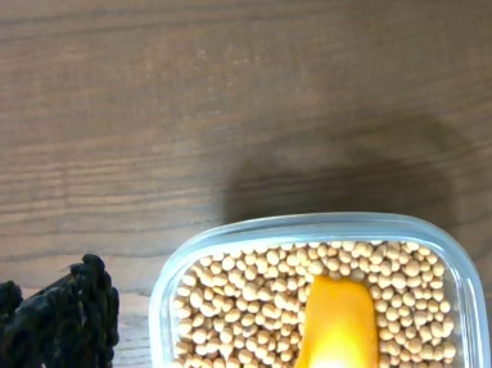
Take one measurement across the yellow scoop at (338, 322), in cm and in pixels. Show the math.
Real size ≈ 3.3 cm
Opposite edges: (305, 322), (374, 322)
Apparent size = 374 - 305 = 69 px
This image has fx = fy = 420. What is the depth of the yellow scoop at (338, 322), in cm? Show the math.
Depth = focal length × real size / apparent size = 420 × 3.3 / 69 = 20.1 cm
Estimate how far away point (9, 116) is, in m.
0.278
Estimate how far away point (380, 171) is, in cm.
26.5
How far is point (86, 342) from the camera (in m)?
0.086
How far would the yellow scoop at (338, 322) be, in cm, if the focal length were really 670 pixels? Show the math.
Depth = focal length × real size / apparent size = 670 × 3.3 / 69 = 32.0 cm
